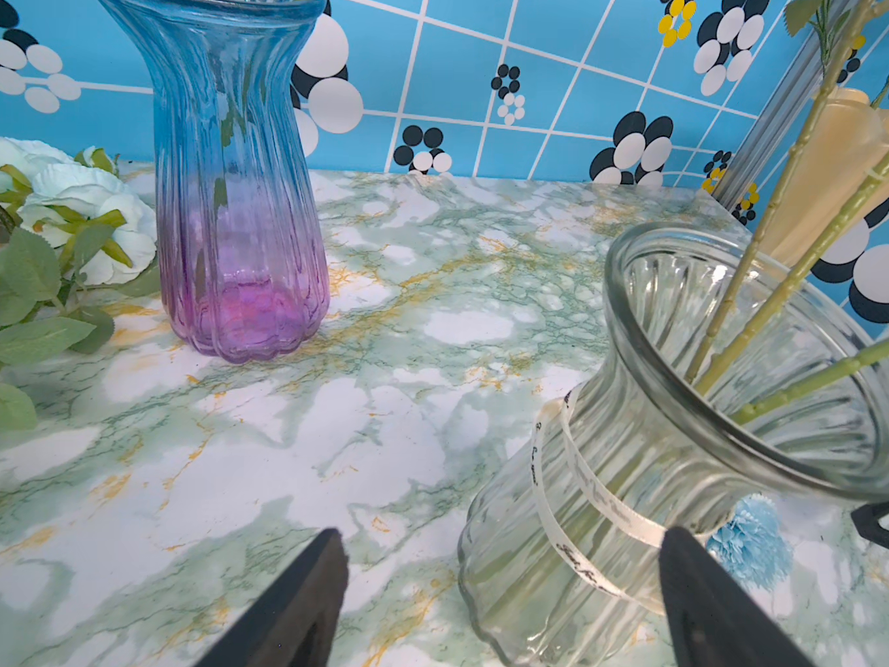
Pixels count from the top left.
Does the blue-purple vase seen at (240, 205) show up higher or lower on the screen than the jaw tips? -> higher
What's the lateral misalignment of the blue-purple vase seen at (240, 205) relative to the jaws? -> 149 millimeters to the left
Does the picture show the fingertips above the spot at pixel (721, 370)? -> no
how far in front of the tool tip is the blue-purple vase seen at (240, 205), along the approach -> 191 millimeters
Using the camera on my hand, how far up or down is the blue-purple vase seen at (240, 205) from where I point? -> 20 millimeters up
